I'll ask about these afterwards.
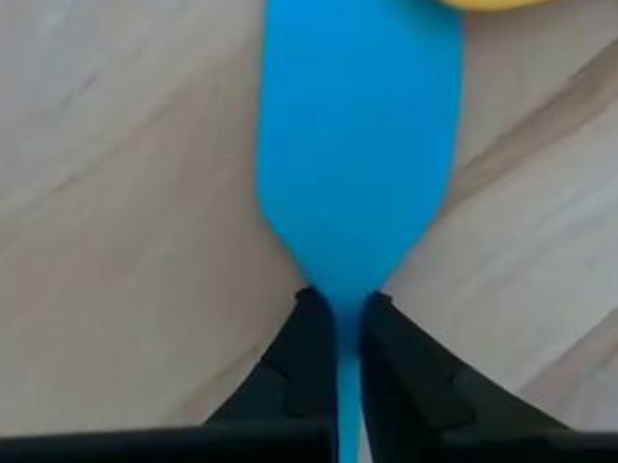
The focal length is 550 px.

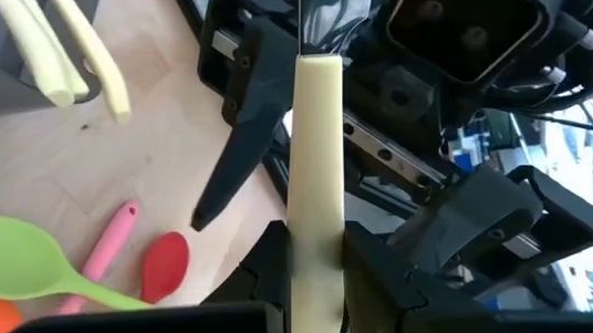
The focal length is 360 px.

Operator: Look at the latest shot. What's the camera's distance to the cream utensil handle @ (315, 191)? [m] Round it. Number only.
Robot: 0.09
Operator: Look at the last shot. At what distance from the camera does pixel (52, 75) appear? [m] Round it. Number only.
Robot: 0.15
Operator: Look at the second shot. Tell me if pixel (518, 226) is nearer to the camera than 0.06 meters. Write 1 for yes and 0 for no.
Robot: 0
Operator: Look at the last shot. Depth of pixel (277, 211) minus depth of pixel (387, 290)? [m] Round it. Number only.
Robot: 0.45
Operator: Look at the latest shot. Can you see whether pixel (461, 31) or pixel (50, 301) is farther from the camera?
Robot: pixel (50, 301)
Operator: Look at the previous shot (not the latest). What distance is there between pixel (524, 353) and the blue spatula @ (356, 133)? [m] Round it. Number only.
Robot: 0.05
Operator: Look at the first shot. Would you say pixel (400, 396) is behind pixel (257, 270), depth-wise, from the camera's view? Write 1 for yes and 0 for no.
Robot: 0
